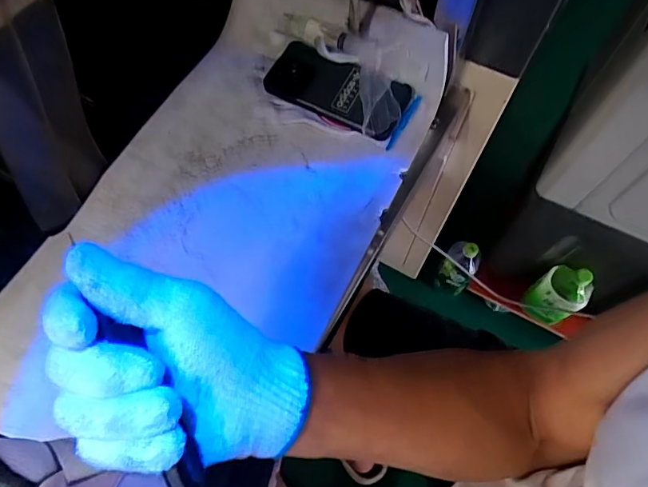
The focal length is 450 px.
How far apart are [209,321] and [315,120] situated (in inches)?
13.55

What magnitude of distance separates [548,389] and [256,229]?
12.07 inches

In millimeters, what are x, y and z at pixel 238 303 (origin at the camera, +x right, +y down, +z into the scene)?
(-87, 61, 461)

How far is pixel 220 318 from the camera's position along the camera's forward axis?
0.800 ft

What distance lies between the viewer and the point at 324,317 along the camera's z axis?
45.8 cm

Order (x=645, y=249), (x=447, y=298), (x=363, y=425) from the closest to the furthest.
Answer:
(x=363, y=425)
(x=645, y=249)
(x=447, y=298)

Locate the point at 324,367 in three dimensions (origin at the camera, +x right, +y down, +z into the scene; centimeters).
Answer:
(0.0, 8.1, 29.6)

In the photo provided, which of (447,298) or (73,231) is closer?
(73,231)

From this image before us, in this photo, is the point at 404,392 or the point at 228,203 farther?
the point at 228,203

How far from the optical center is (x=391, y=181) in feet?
1.650

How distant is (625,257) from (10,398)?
908 mm

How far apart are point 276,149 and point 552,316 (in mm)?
790

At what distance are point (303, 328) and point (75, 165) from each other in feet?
0.925

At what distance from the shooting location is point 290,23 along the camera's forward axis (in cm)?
56.7

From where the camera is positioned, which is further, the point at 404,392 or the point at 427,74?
the point at 427,74

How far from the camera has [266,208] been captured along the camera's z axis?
1.622 ft

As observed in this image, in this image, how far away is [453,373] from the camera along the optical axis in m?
0.343

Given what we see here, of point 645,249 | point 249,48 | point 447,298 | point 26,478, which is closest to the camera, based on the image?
point 26,478

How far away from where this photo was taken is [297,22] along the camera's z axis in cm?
56.2

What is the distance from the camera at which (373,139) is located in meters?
0.517

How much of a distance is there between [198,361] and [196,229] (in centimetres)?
26.9

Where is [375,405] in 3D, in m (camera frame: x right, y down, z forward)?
(0.034, 0.106, 0.298)

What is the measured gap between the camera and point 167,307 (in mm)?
232
